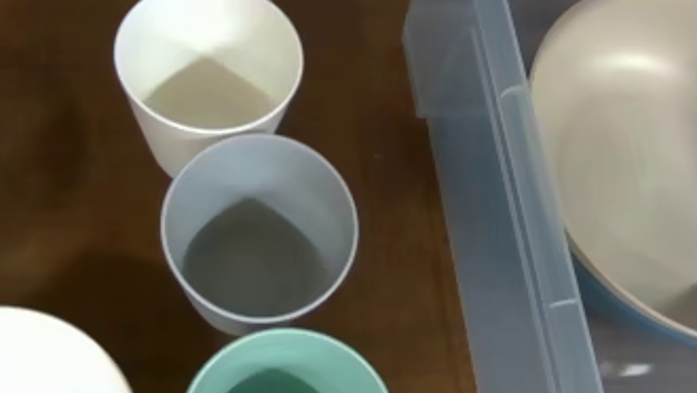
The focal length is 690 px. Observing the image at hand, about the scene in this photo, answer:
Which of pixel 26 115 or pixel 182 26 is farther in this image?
pixel 26 115

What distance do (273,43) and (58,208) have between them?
0.13 metres

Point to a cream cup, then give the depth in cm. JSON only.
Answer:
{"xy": [210, 66], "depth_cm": 35.2}

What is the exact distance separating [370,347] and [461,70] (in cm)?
14.2

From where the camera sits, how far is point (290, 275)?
0.34m

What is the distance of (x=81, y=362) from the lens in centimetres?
28.0

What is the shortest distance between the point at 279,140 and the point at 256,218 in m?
0.07

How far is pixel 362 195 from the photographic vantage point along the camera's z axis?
375 mm

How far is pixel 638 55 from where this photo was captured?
399 millimetres

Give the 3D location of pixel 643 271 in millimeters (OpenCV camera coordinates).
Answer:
(167, 43, 383)

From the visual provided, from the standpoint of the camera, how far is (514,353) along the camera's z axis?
27.0cm

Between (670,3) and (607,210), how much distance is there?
0.12 metres

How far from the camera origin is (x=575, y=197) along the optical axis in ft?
1.25

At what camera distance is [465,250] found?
0.33 m

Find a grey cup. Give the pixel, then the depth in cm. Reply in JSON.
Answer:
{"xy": [260, 235], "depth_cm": 34.7}

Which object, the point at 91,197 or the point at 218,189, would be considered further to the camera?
the point at 91,197

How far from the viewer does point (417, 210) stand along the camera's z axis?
37.8 cm

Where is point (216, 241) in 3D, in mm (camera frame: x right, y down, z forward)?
(-65, 23, 340)
